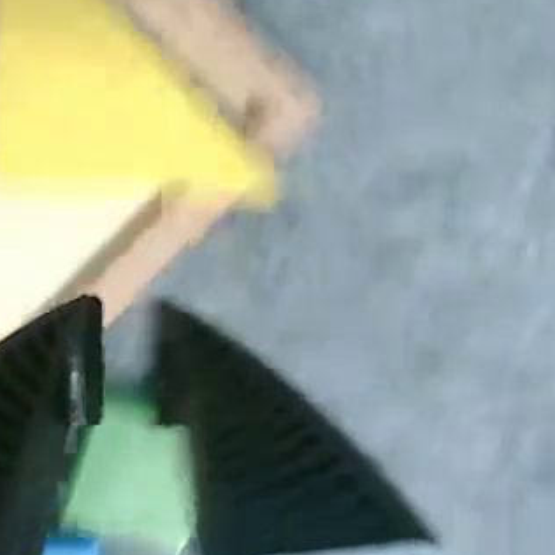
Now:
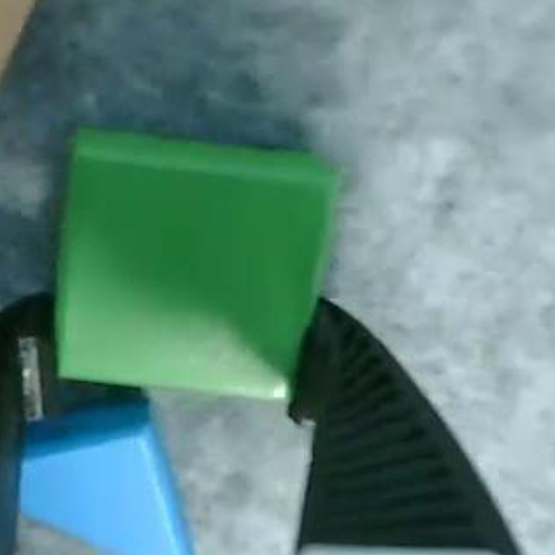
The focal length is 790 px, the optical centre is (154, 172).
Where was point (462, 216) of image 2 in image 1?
hidden
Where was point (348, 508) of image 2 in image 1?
on the gripper
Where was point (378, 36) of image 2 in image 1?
hidden
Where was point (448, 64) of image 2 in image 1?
hidden
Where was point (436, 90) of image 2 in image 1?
hidden
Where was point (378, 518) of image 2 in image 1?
on the gripper
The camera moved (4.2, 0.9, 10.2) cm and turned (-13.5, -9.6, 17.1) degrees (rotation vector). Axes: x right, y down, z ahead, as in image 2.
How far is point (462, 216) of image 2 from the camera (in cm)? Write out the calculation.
In image 1: hidden, so can't triangulate
Depth by eye ~ 11.6 cm
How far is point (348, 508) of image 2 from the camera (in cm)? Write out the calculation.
In image 1: it moves with the camera, so can't triangulate
Depth by eye ~ 8.6 cm
